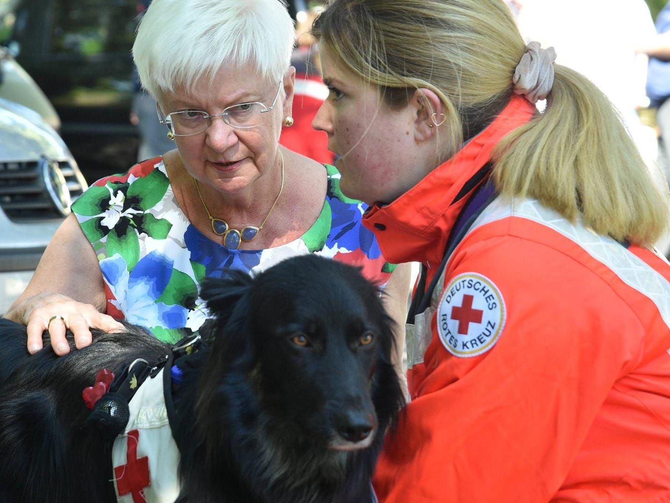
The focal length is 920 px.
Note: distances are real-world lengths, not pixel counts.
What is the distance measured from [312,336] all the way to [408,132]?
56cm

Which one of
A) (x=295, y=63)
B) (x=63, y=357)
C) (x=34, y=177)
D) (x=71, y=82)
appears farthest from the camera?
(x=71, y=82)

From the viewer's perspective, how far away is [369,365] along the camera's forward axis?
205 cm

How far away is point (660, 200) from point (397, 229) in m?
0.60

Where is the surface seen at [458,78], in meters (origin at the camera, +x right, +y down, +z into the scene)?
(0.28, -0.39, 2.12)

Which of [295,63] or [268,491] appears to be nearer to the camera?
[268,491]

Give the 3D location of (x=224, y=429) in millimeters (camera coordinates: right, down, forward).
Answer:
(-237, 383, 1982)

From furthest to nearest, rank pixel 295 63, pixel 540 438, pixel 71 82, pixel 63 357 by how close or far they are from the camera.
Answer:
pixel 71 82, pixel 295 63, pixel 63 357, pixel 540 438

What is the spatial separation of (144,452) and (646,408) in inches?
42.5

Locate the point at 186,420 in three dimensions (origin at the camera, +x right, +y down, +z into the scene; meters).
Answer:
(-0.33, 0.38, 2.05)

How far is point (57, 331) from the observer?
2333mm

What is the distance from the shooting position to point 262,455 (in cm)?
202

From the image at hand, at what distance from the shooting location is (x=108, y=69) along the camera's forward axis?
28.1 ft

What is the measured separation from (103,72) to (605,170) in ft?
23.7

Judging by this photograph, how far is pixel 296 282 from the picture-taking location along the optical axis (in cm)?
199

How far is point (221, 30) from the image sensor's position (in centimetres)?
262

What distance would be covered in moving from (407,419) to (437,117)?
0.69 meters

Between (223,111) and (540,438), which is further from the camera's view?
(223,111)

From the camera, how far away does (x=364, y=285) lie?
6.91 feet

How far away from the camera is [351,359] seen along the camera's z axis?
6.48 ft

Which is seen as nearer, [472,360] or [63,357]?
[472,360]

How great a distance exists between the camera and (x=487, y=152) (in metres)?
2.10

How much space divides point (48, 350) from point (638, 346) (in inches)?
56.7
